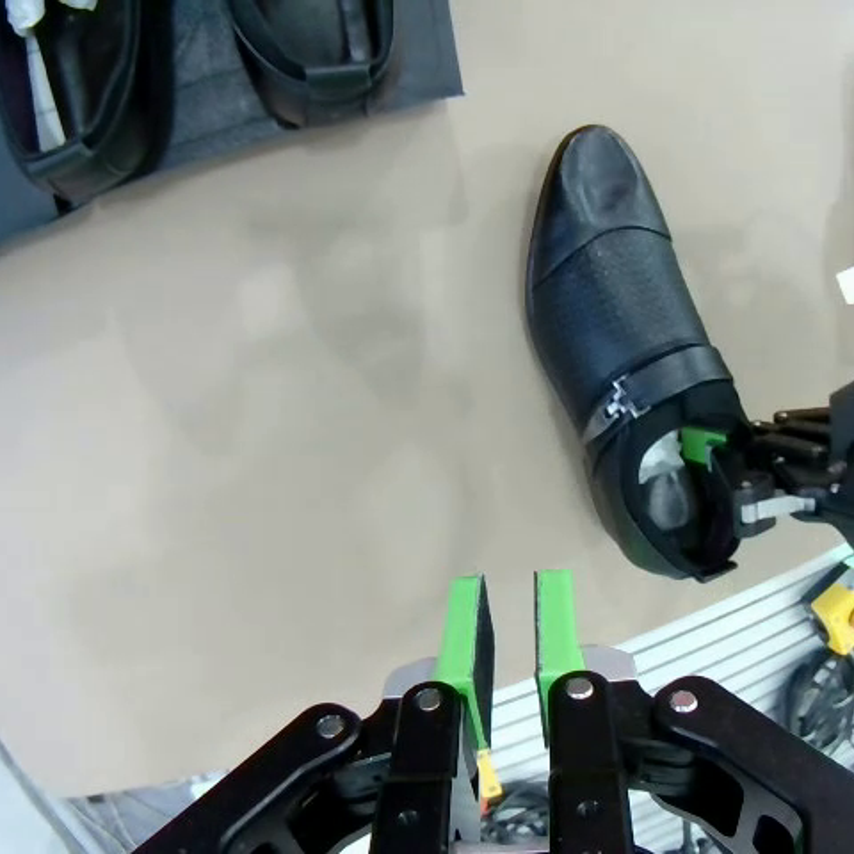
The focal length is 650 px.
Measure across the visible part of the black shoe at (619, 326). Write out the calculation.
Real size ≈ 26.5 cm
Opposite edges: (553, 156), (715, 573)
Size in the image = √((715 − 553)² + (573 − 156)²) = 447 px
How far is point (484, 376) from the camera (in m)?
0.404
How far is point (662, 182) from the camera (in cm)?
40.5
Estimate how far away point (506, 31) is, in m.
0.354
